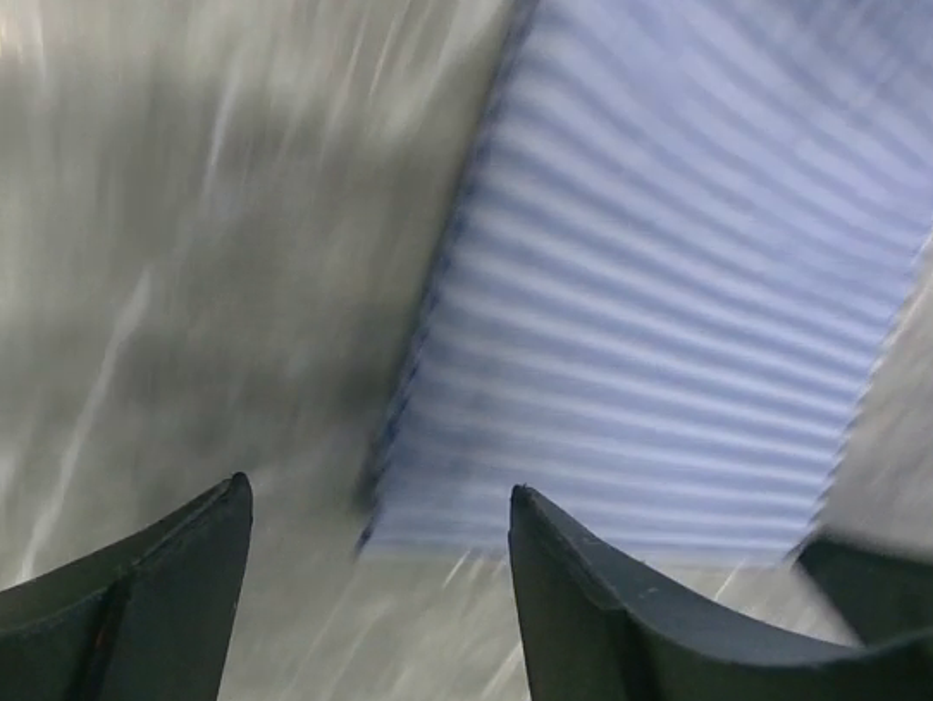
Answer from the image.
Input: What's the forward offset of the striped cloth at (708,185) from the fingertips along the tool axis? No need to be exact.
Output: Roughly 0.12m.
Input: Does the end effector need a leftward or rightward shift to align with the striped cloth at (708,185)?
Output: Right.
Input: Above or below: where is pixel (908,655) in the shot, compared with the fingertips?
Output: Below.
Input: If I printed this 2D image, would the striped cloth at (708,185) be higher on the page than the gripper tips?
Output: Yes.
